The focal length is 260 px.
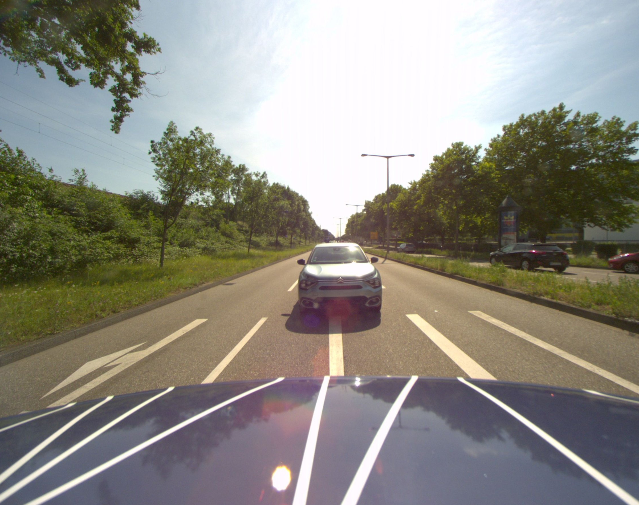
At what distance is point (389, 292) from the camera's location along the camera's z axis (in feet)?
27.3

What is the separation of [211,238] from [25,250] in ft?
49.6

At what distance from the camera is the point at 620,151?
2157cm

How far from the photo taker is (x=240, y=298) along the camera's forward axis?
8.33 meters

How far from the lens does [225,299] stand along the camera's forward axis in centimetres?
828

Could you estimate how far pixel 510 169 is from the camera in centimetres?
2935

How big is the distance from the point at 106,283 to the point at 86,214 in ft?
29.3

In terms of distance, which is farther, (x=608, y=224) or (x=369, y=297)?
(x=608, y=224)

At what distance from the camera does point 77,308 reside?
6.57m

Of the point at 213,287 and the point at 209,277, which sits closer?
the point at 213,287

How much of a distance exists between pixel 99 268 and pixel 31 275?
330 cm

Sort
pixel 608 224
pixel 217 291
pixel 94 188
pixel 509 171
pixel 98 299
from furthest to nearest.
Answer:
pixel 509 171 → pixel 608 224 → pixel 94 188 → pixel 217 291 → pixel 98 299

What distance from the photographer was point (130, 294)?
7889mm

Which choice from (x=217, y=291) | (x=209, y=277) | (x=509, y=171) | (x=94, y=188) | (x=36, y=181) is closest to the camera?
(x=217, y=291)

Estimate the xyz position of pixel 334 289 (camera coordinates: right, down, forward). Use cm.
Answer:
(29, 69, 492)

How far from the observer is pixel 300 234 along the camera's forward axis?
59619 millimetres

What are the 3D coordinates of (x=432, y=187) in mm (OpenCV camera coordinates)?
(12721, -7256, 28401)

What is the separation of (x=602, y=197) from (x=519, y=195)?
7.36 metres

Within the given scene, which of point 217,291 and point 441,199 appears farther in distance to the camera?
point 441,199

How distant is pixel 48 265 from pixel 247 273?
25.4ft

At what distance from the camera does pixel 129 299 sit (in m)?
7.64

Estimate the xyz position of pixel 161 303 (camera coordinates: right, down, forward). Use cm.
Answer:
(-430, 137, 726)

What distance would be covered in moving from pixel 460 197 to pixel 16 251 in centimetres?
3324
